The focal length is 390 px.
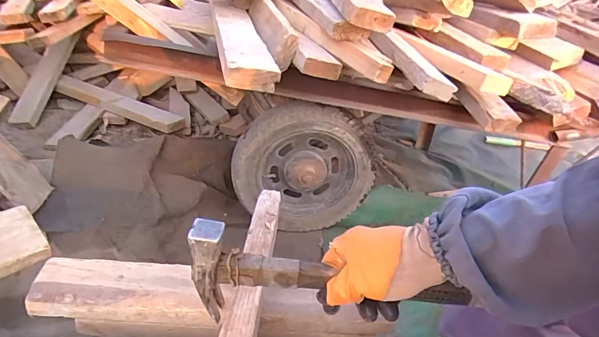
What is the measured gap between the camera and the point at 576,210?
32.9 centimetres

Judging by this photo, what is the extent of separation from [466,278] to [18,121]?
1483 mm

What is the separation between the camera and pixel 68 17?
133.1 centimetres

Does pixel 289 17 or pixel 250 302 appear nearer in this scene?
pixel 250 302

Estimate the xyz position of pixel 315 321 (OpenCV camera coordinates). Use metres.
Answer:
(0.023, 0.227, 0.582)

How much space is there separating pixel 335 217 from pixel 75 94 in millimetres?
1077

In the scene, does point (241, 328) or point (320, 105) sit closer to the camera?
point (241, 328)

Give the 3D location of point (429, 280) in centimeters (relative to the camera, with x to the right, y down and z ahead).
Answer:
(12.4, 10.8, 37.7)

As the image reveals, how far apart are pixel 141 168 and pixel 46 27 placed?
86.0 centimetres

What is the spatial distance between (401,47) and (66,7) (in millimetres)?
1093

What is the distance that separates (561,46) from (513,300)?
77.6cm

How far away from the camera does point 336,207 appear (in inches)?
41.01

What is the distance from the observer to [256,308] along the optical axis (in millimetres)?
473

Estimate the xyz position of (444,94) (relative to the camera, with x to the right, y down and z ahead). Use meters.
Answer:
(0.299, -0.154, 0.815)

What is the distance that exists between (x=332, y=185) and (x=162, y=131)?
0.674 m

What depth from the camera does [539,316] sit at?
0.372 m

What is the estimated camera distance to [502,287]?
1.165ft

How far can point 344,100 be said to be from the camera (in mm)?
889

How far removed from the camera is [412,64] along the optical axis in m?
0.808

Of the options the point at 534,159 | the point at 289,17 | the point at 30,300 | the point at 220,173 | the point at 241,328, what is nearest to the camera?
the point at 241,328

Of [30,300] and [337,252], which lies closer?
[337,252]

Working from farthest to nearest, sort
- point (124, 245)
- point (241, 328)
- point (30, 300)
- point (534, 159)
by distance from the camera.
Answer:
point (534, 159)
point (124, 245)
point (30, 300)
point (241, 328)

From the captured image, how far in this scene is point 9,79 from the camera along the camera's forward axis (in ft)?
4.743
